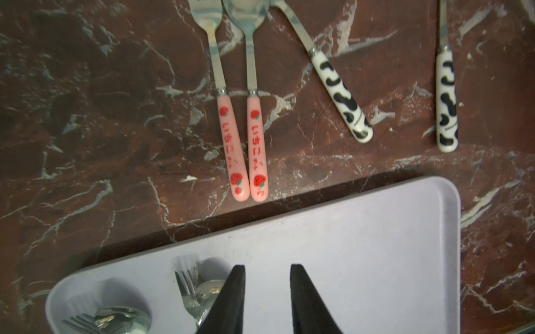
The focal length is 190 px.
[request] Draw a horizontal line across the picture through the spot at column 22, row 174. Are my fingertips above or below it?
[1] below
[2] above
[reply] [1]
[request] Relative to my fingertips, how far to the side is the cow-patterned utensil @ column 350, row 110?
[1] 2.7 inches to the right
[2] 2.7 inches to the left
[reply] [1]
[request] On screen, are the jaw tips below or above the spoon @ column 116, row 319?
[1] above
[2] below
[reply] [1]
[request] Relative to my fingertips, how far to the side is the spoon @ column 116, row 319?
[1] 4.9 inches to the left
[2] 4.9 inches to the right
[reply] [1]
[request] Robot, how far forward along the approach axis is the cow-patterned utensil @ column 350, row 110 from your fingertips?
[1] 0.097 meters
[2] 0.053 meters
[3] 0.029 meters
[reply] [1]
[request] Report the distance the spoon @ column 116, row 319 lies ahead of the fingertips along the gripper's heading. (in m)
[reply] 0.021 meters
